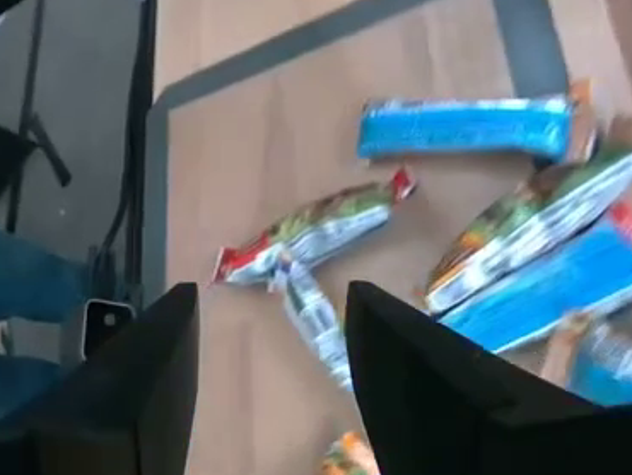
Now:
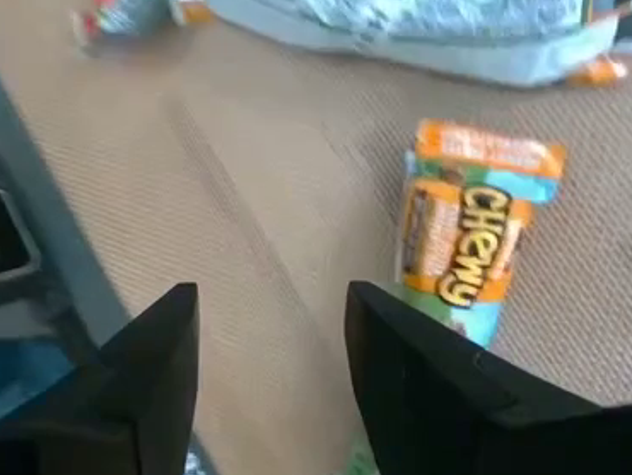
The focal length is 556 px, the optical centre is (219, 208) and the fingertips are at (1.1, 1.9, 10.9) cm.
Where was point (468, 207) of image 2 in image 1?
out of view
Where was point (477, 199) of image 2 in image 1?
out of view
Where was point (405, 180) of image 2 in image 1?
[325, 454]
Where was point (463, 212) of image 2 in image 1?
out of view
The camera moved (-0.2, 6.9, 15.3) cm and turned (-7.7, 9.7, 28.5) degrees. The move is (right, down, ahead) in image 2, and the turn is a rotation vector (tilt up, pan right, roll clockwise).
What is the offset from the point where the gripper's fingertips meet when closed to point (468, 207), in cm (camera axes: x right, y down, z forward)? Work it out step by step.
Match in image 1: out of view, so can't triangulate
Depth by eye ~ 14.8 cm
Right of the camera = (x - centre x) * depth / focal length = (468 - 219) * 14.8 / 556 = 6.6 cm
Down from the camera = (y - centre y) * depth / focal length = (207 - 208) * 14.8 / 556 = 0.0 cm
From the fingertips = (right, down, depth) - fingertips = (6.6, 0.0, 14.8) - (1.1, 1.9, 10.9) = (5.5, -1.9, 3.9) cm
Between the fingers? no
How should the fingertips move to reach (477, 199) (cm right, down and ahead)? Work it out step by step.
Match in image 1: out of view, so can't triangulate
Depth by eye ~ 14.8 cm
Right of the camera = (x - centre x) * depth / focal length = (477 - 219) * 14.8 / 556 = 6.9 cm
Down from the camera = (y - centre y) * depth / focal length = (199 - 208) * 14.8 / 556 = -0.2 cm
From the fingertips = (right, down, depth) - fingertips = (6.9, -0.2, 14.8) - (1.1, 1.9, 10.9) = (5.8, -2.1, 3.9) cm
Between the fingers? no
